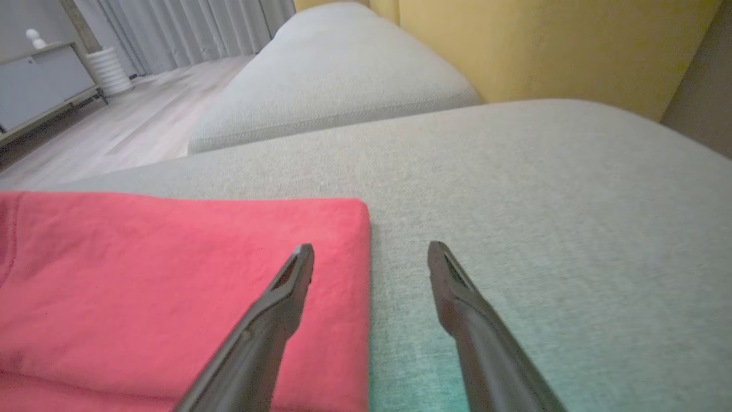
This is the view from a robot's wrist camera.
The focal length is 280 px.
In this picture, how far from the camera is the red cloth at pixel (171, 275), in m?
0.140 m

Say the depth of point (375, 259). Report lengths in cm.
16.2 cm

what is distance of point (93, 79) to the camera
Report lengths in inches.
84.3 in

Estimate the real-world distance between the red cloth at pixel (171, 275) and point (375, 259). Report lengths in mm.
106 mm

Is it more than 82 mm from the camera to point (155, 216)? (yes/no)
Yes

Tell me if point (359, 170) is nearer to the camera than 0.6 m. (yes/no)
Yes

